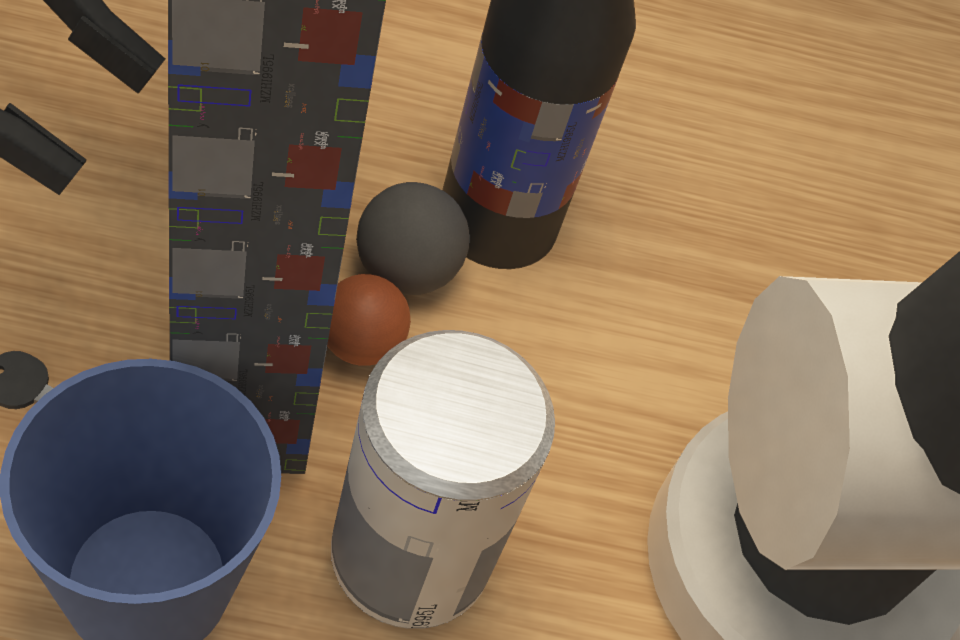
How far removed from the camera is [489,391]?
460mm

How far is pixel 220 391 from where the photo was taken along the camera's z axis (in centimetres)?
47.8

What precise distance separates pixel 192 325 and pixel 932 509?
25.3 centimetres

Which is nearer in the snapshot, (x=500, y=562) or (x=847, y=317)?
(x=847, y=317)

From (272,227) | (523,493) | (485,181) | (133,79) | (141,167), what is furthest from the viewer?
(141,167)

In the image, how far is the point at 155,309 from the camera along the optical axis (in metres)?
0.597

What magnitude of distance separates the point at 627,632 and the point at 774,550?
0.102 meters

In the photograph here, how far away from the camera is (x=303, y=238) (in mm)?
431

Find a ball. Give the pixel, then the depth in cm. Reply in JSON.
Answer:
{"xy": [367, 319], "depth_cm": 57.0}

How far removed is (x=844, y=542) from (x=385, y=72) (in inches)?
14.61

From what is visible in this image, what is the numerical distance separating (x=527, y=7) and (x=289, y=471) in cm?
21.1

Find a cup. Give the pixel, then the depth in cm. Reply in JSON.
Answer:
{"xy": [141, 497], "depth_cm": 53.2}

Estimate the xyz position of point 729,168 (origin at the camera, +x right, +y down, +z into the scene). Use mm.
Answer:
(131, -79, 710)

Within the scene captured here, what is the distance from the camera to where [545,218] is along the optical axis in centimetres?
61.9

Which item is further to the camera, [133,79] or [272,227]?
[133,79]

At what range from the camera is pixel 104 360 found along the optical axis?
57.8cm

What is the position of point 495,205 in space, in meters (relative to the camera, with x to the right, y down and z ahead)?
(0.007, -0.051, 0.608)

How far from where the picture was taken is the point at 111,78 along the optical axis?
2.185 ft

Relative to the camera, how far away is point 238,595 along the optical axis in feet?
1.742
